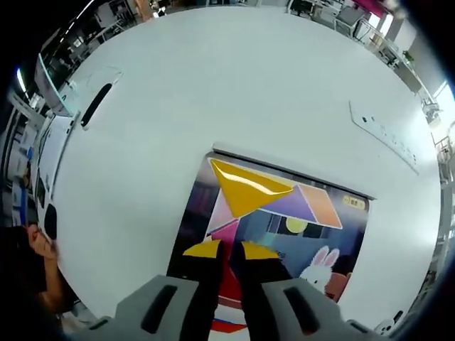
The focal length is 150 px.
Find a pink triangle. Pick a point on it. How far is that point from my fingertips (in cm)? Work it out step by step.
Where the fingertips would meet: at (242, 232), depth ~ 12.8 cm
Pink triangle: at (222, 216), depth ~ 13.3 cm
Forward = object depth - fingertip depth = 13.3 - 12.8 = 0.5 cm
Right of the fingertips ~ -1.8 cm
Down from the fingertips ~ -1.5 cm
Distance = sqrt(forward**2 + right**2 + down**2) = sqrt(0.5**2 + (-1.8)**2 + (-1.5)**2) = 2.4 cm
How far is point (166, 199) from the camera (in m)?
0.159
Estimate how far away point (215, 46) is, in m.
0.229
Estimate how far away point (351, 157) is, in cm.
15.9
